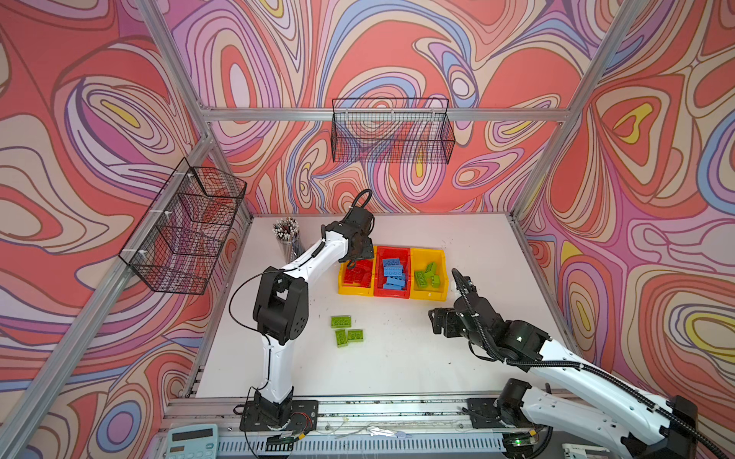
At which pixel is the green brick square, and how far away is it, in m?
(353, 335), 0.873 m
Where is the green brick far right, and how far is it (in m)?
(421, 276), 1.013 m
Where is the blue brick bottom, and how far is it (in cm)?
(394, 282), 97.5 cm
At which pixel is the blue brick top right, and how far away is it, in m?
(392, 262), 1.050 m
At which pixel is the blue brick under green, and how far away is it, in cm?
(397, 273), 99.8 cm
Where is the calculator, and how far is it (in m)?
(191, 441), 0.690 m
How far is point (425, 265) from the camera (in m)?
1.058
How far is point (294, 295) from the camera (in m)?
0.519
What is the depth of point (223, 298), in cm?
103.7
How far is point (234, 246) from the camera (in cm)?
117.0
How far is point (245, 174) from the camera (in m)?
1.127
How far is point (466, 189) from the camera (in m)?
1.191
